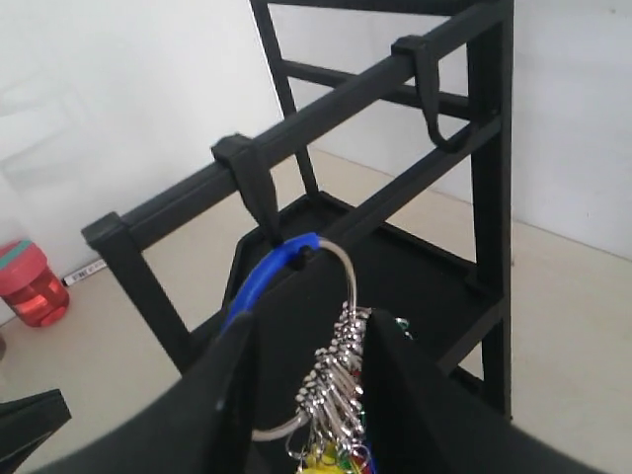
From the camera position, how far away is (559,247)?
0.630m

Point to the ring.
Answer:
(275,278)

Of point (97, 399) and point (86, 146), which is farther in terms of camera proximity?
point (86, 146)

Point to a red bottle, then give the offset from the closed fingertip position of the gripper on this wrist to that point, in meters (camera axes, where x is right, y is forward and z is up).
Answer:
(33,291), offset (-0.413, 0.602, -0.079)

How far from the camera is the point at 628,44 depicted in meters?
0.460

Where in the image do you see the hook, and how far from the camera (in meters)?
(260, 193), 0.189 meters

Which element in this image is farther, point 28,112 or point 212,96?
point 212,96

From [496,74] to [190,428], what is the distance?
0.253 meters

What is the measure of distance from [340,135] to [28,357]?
2.015ft

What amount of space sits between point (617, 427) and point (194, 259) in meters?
0.603

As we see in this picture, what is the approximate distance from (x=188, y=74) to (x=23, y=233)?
0.373 m

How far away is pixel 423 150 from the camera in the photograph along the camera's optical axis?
2.497ft

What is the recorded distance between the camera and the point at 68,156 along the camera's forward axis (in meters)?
0.776

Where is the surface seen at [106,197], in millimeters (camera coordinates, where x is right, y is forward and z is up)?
(-356, 837, 31)

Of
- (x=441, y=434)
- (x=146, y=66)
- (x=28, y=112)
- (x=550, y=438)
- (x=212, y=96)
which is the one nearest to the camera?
(x=441, y=434)

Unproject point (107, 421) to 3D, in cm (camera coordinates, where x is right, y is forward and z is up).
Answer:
(-24.5, 58.2, -24.3)

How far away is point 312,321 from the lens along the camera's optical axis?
39.6 cm

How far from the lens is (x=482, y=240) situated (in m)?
0.345

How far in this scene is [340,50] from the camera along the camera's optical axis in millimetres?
794

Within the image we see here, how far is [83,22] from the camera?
72.7cm
